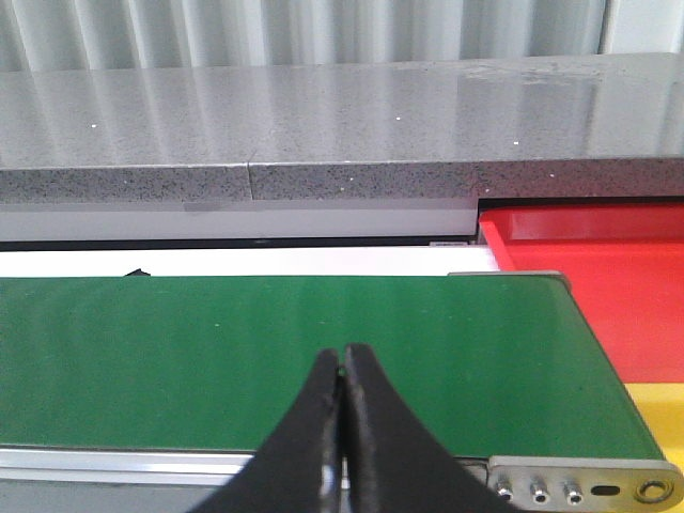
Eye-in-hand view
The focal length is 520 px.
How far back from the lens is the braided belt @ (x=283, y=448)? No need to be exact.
The camera can't see the braided belt from here.

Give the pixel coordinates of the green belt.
(x=267, y=358)

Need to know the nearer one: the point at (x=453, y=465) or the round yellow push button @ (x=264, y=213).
No round yellow push button in view, so I can't say.

